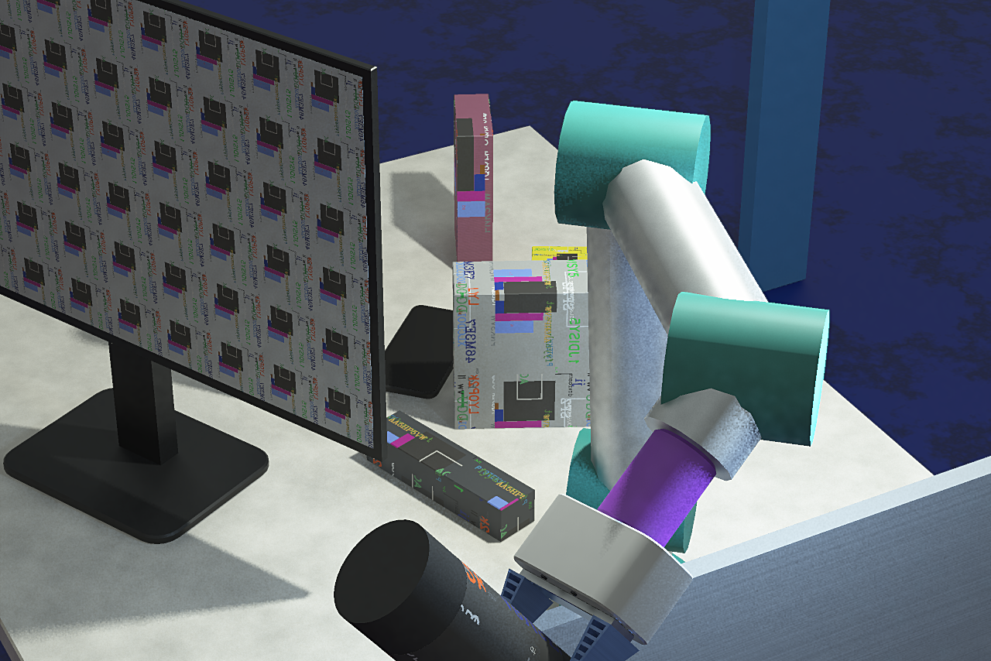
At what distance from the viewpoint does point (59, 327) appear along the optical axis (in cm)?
250.2

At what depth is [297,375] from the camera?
6.824 feet

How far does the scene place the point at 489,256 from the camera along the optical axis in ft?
8.483

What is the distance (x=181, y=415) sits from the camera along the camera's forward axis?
2.351m

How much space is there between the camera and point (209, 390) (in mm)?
2405

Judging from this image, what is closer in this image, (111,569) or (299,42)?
(299,42)

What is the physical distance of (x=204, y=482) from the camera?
225.8 centimetres

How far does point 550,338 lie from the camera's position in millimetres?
2294

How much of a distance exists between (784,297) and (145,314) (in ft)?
7.034

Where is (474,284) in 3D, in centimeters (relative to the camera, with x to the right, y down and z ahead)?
(-2.0, -4.4, 227.8)

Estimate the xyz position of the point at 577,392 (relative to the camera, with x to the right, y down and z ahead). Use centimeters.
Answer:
(8.1, 6.1, 233.0)

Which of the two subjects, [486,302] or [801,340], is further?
[486,302]

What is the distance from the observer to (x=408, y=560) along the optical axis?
148.3 centimetres

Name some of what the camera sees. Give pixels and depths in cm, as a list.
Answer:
- box (473,178): 253.1 cm
- phone (420,353): 244.9 cm

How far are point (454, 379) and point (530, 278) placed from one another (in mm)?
127

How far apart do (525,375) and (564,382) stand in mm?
39

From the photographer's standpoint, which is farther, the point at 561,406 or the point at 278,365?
the point at 561,406

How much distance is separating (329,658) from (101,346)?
560 mm
